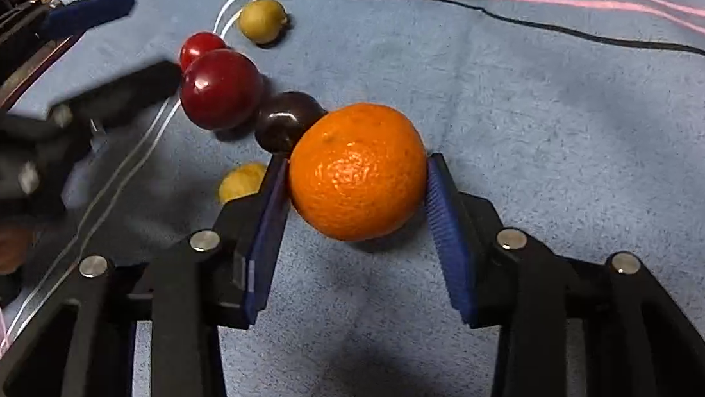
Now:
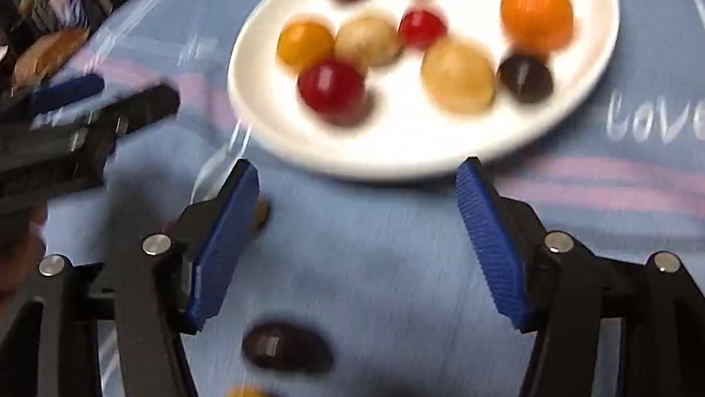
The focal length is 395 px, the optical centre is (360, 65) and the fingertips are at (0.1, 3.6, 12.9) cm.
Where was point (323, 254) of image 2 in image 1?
[336, 51]
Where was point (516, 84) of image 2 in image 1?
out of view
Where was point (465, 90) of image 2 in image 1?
out of view
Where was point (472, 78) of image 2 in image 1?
out of view
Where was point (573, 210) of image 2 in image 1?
[561, 8]
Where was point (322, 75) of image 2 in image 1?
out of view
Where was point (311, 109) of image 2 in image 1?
out of view
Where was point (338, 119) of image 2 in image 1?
out of view
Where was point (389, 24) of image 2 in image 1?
out of view
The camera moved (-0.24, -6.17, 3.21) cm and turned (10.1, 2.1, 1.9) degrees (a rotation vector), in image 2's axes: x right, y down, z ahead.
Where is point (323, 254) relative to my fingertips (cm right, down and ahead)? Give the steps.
Same point in image 1: (336, 51)
Lens distortion: too large to triangulate
Depth ≈ 17.2 cm
Right of the camera ≈ -1.8 cm
Down from the camera ≈ 9.0 cm
Offset = (right, down, depth) - fingertips = (-1.8, 9.0, 17.2) - (0.1, 3.6, 12.9) = (-1.9, 5.4, 4.3) cm
If I closed now, would that point be between the fingertips? no
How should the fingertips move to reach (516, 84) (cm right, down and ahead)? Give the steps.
Same point in image 1: out of view, so can't triangulate
Depth ≈ 18.0 cm
Right of the camera ≈ 7.5 cm
Down from the camera ≈ 0.9 cm
Offset = (right, down, depth) - fingertips = (7.5, 0.9, 18.0) - (0.1, 3.6, 12.9) = (7.4, -2.7, 5.1) cm
If I closed now, would that point be between the fingertips? no
